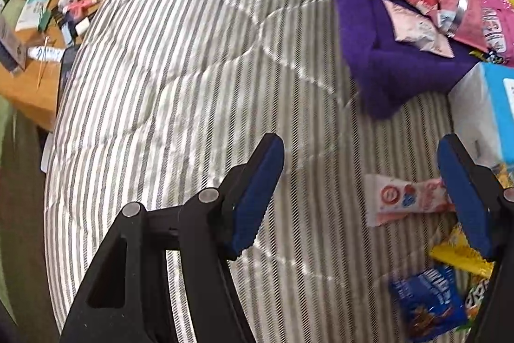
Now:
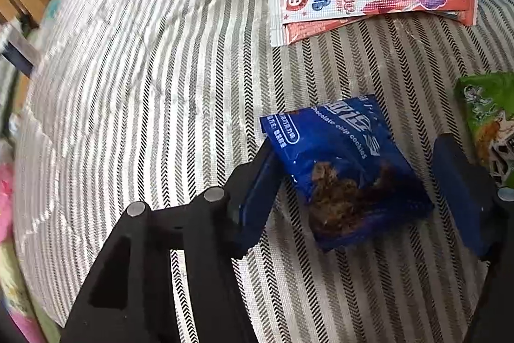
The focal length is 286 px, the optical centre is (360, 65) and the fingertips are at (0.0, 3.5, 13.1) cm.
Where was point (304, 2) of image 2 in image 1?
[397, 199]
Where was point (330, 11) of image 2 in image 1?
[414, 208]
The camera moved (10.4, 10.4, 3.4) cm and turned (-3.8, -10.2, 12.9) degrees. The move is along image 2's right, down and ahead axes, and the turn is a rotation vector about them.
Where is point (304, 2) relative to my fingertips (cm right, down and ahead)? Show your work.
Match in image 1: (397, 199)
Lens distortion: large, but it has little effect on this depth
Corrected for the turn = (397, 199) rotated by (3.8, 10.2, -12.9) degrees = (476, 165)
Shift in x = 476 - 304 = 172 px
Pixels from centre = 476 - 360 = 116 px
Depth = (focal length × move right - pixels from centre × move ahead) / shift = (286 × 10.4 - 116 × 3.4) / 172 = (2974.4 - 394.4) / 172 = 2580 / 172 = 15.0 cm
Right of the camera = (x - centre x) × depth / focal length = (304 - 360) × 15.0 / 286 = -2.9 cm
Down from the camera = (y - centre y) × depth / focal length = (2 - 65) × 15.0 / 286 = -3.3 cm
From the fingertips = (right, down, depth) - fingertips = (-2.9, -3.3, 15.0) - (0.0, 3.5, 13.1) = (-2.9, -6.8, 1.9) cm
Between the fingers? no
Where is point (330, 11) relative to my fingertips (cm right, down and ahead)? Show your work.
Match in image 1: (414, 208)
Lens distortion: large, but it has little effect on this depth
Corrected for the turn = (414, 208) rotated by (3.8, 10.2, -12.9) degrees = (496, 171)
Shift in x = 496 - 330 = 166 px
Pixels from centre = 496 - 360 = 136 px
Depth = (focal length × move right - pixels from centre × move ahead) / shift = (286 × 10.4 - 136 × 3.4) / 166 = (2974.4 - 462.4) / 166 = 2512 / 166 = 15.1 cm
Right of the camera = (x - centre x) × depth / focal length = (330 - 360) × 15.1 / 286 = -1.6 cm
Down from the camera = (y - centre y) × depth / focal length = (11 - 65) × 15.1 / 286 = -2.9 cm
From the fingertips = (right, down, depth) - fingertips = (-1.6, -2.9, 15.1) - (0.0, 3.5, 13.1) = (-1.6, -6.4, 2.0) cm
Between the fingers? no
